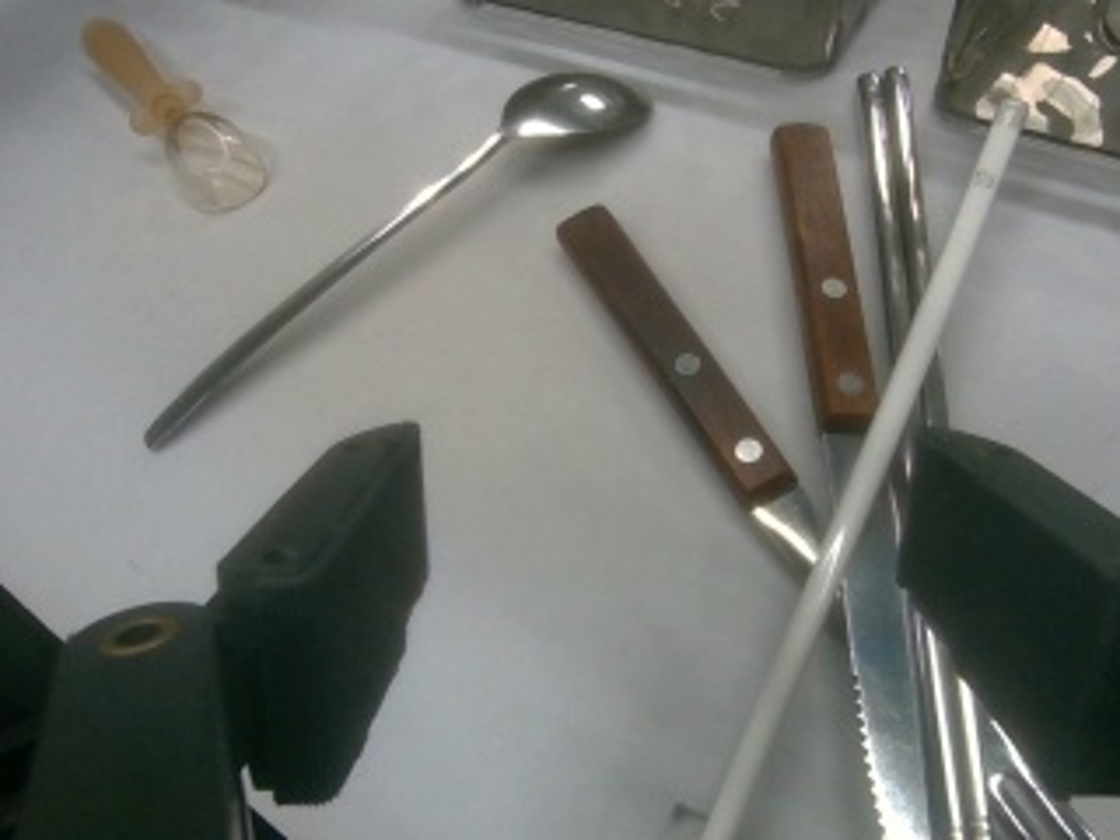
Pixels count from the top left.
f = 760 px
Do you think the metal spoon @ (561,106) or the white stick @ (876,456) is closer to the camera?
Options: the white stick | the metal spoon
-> the white stick
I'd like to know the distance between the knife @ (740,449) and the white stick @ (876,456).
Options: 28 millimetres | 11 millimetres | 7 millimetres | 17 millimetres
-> 28 millimetres
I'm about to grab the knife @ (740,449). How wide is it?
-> 13 millimetres
